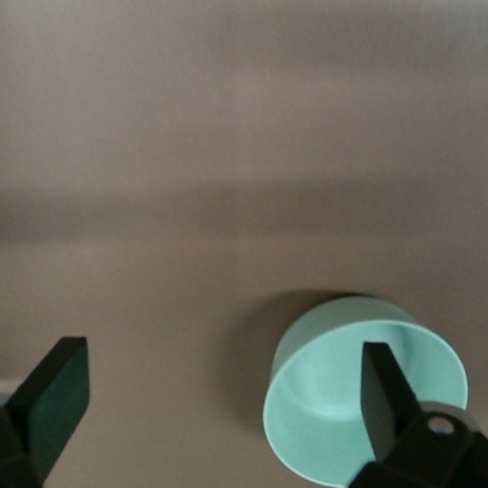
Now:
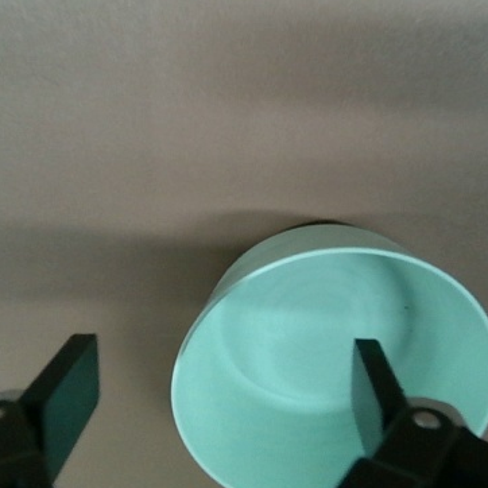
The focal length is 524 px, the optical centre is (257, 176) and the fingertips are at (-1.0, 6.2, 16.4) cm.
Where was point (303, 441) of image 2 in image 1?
[344, 442]
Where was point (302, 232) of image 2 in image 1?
[341, 304]
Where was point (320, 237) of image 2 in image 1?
[352, 309]
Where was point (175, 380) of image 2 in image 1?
[265, 414]
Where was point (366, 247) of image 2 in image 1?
[386, 319]
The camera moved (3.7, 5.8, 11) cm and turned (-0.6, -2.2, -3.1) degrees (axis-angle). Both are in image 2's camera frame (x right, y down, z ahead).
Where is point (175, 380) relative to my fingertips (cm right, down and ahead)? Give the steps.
Match in image 1: (265, 414)
Lens distortion: small
Corrected for the turn = (265, 414) rotated by (0.6, 2.2, 3.1) degrees = (272, 408)
Parallax in x = 272 - 175 = 97 px
Pixels from centre = 272 - 257 = 15 px
Depth = (focal length · move right - pixels from centre · move ahead) / parallax = (524 · 3.7 - 15 · 11) / 97 = (1938.8 - 165) / 97 = 1773.8 / 97 = 18.3 cm
Right of the camera = (x - centre x) · depth / focal length = (175 - 257) · 18.3 / 524 = -2.9 cm
Down from the camera = (y - centre y) · depth / focal length = (380 - 176) · 18.3 / 524 = 7.1 cm
From the fingertips = (right, down, depth) - fingertips = (-2.9, 7.1, 18.3) - (-1.0, 6.2, 16.4) = (-1.9, 0.9, 1.9) cm
Is that point where the fingertips would close? no
